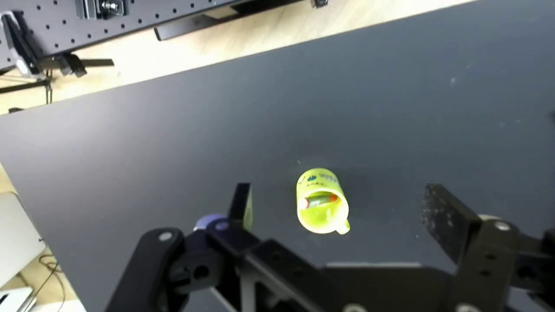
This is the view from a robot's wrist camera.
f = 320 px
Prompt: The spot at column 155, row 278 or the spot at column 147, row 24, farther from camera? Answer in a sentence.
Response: The spot at column 147, row 24 is farther.

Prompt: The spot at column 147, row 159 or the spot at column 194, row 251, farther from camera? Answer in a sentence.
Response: The spot at column 147, row 159 is farther.

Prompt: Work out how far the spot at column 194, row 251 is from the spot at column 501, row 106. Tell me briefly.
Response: Approximately 65.3 centimeters.

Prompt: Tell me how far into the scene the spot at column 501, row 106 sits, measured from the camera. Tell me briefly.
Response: 58.1 centimeters, roughly.

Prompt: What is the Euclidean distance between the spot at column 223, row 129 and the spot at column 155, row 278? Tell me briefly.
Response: Best guess: 52.2 centimeters.

